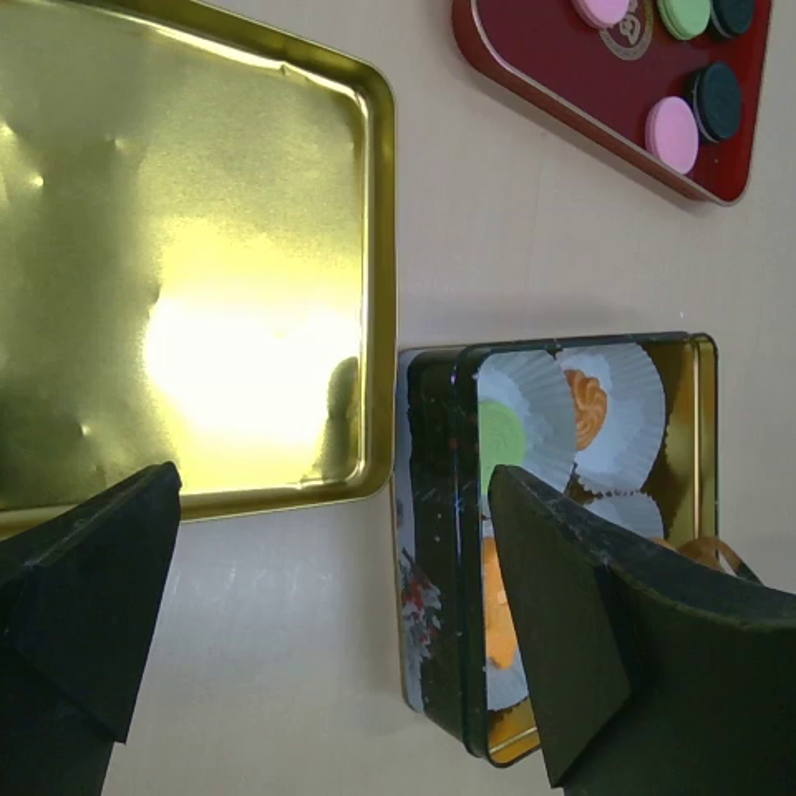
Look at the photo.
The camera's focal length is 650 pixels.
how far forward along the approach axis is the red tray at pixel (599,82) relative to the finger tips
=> 10.6 inches.
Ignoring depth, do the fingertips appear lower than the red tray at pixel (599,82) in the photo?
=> Yes.
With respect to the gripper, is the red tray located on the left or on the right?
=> Right.
